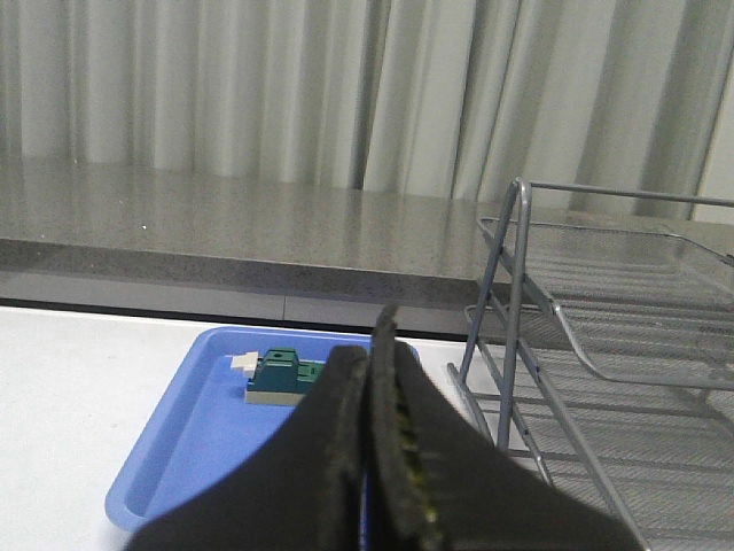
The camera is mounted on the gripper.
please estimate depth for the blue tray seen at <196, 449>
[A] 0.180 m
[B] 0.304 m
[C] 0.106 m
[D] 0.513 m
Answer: D
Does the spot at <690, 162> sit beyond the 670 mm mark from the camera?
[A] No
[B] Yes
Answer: B
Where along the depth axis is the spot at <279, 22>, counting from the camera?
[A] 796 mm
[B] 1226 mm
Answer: B
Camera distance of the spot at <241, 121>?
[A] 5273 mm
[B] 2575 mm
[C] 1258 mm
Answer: C
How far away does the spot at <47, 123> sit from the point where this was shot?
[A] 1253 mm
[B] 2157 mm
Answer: A
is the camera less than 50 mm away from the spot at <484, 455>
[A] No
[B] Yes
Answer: A
